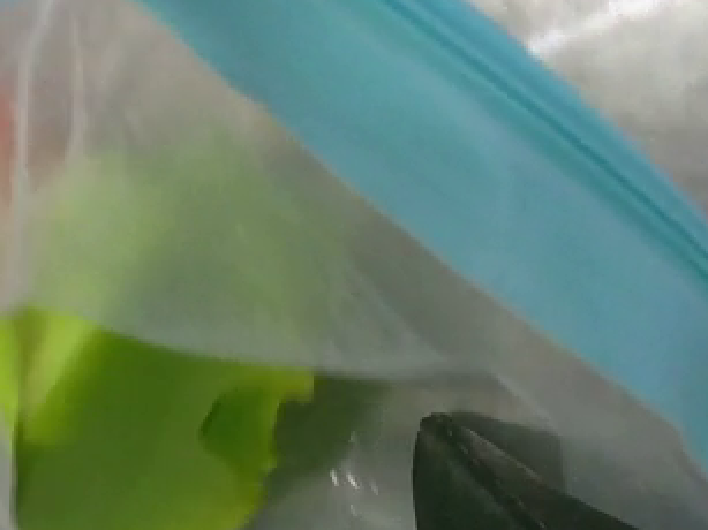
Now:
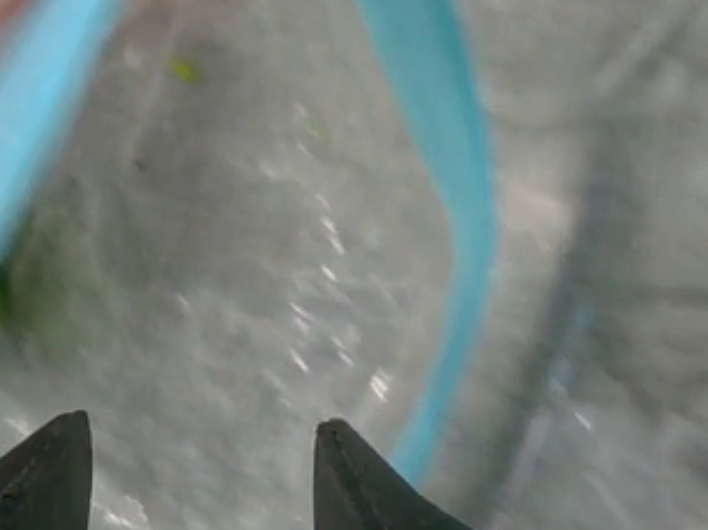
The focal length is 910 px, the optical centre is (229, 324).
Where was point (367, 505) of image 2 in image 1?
on the gripper
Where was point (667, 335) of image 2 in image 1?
out of view
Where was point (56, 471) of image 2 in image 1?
on the gripper
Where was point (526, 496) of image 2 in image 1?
out of view
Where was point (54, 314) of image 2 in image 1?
out of view
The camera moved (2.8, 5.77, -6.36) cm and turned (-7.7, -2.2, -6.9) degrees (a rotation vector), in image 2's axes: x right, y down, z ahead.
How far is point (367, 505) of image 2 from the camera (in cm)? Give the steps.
Same point in image 1: it moves with the camera, so can't triangulate
Depth ≈ 10.4 cm
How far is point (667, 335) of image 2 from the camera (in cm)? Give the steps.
Same point in image 1: out of view, so can't triangulate
Depth ≈ 15.5 cm
